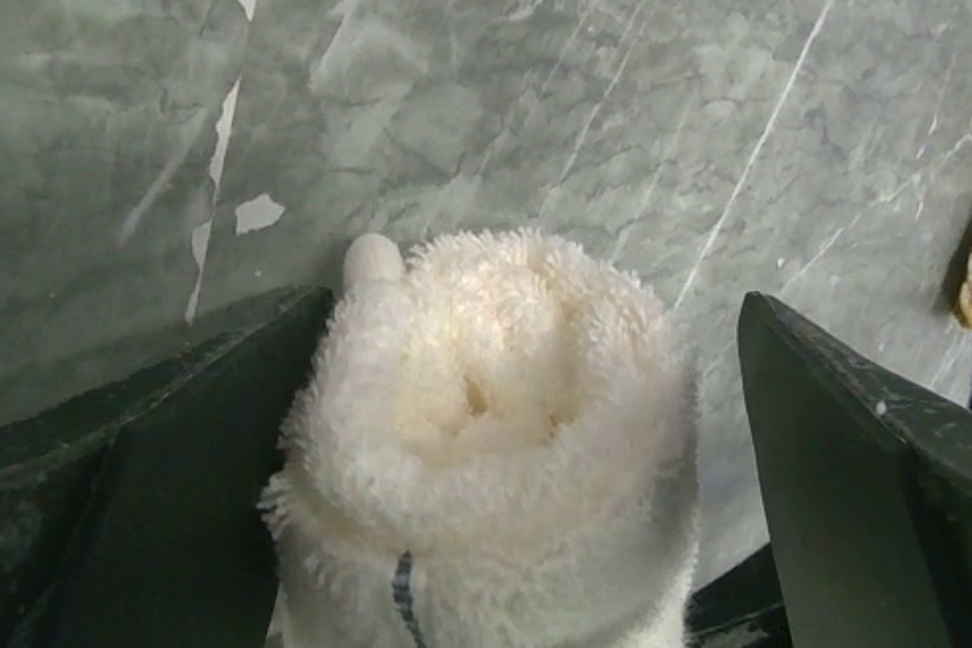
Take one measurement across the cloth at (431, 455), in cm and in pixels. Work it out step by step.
Actual span ≈ 6.0 cm
Edge pixels: (288, 455), (693, 455)
Span in pixels = 693 − 288 = 405 px
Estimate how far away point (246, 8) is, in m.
0.138
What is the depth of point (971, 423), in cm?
9.1
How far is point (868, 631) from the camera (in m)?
0.089
